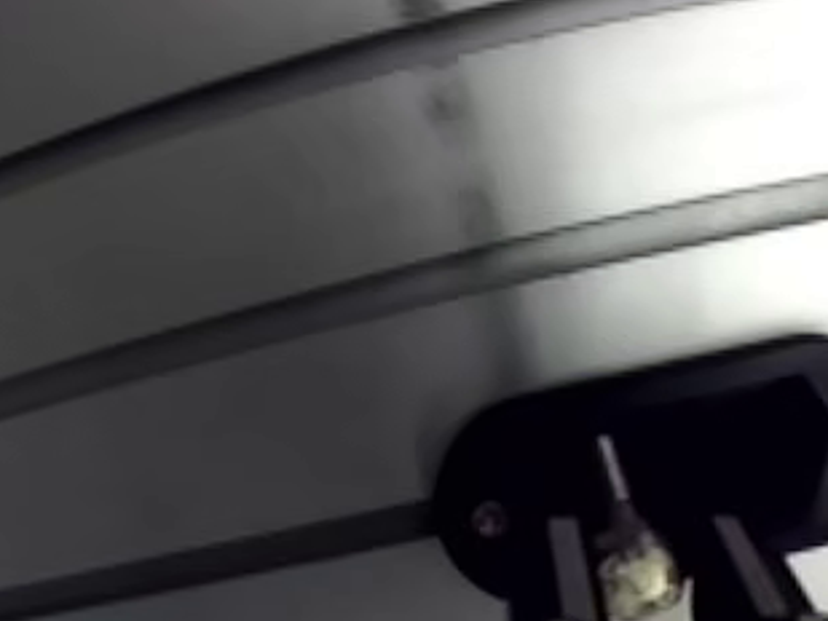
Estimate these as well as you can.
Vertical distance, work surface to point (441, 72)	0.0 centimeters
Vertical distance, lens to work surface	21.6 centimeters
